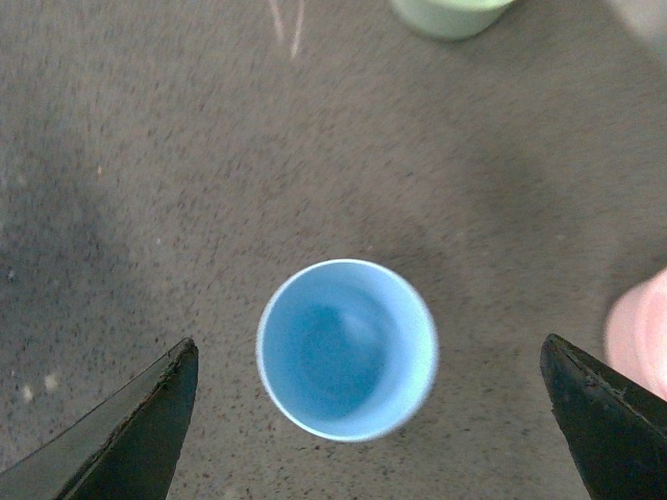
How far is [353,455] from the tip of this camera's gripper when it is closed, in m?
0.196

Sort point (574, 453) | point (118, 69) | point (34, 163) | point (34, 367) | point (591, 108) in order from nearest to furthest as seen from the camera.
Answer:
point (574, 453)
point (34, 367)
point (34, 163)
point (118, 69)
point (591, 108)

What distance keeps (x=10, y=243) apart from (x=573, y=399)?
32.5 centimetres

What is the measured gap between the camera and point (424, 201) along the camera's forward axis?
32.4cm

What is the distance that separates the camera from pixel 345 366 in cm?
26.9

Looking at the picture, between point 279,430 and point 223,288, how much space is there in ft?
0.330

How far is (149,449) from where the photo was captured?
0.077 m

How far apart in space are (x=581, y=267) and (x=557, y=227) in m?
0.036

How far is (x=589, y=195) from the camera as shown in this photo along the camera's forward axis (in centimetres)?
34.6

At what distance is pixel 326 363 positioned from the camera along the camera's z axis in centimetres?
26.8

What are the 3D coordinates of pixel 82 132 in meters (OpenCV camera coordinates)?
(-0.183, -0.089, 0.299)

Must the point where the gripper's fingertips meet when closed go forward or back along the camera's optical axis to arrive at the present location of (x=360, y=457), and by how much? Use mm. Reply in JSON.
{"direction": "forward", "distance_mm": 165}

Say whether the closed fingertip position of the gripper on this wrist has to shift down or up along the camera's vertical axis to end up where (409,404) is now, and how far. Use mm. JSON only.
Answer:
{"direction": "down", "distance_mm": 46}

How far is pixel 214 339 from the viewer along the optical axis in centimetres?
27.3

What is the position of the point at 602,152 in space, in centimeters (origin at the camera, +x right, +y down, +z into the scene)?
(23.7, -9.0, 36.2)

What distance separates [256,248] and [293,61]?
16.4 cm

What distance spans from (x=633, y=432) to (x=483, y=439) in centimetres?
23.2

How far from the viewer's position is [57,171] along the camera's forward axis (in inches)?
11.42

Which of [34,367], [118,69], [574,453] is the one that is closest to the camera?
[574,453]

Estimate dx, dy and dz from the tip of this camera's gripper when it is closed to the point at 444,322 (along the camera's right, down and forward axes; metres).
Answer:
(0.072, 0.026, 0.198)

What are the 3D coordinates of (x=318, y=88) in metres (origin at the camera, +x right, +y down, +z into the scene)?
(-0.013, -0.137, 0.339)

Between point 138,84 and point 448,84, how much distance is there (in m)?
0.254

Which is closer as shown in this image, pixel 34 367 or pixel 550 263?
pixel 34 367

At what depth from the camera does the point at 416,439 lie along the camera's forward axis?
0.273m

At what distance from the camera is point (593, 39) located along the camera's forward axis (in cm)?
39.2

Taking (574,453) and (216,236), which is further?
(216,236)

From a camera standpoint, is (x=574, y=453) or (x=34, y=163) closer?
(x=574, y=453)
